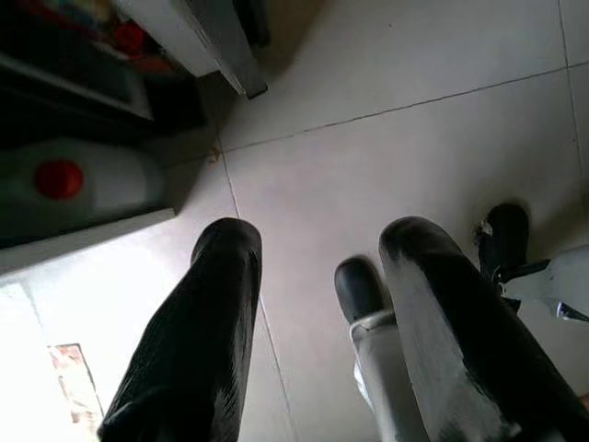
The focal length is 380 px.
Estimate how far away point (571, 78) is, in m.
0.635
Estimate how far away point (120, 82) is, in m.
0.539
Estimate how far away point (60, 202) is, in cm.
43.2
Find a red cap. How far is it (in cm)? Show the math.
Position in the image: (59, 180)
Edges: (58, 159), (58, 200)
Size in pixels = 200 - 159 = 41 px
Actual size: about 4.8 cm
Depth = focal length * actual size / size in pixels = 380 * 4.8 / 41 = 44.5 cm
